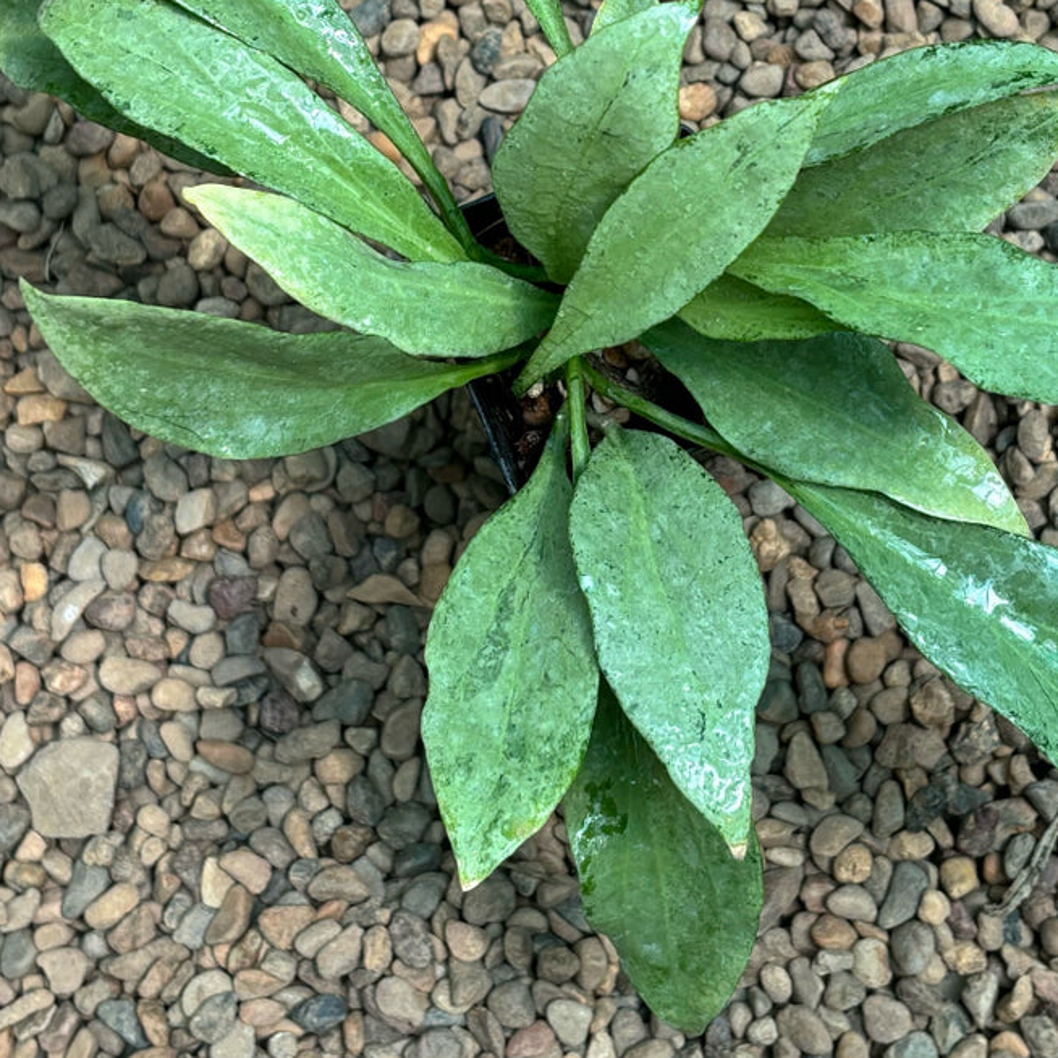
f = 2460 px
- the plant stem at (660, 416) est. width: 0.4cm
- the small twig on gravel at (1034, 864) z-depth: 68.9cm
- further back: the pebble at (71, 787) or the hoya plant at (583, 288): the pebble
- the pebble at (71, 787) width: 2.6cm
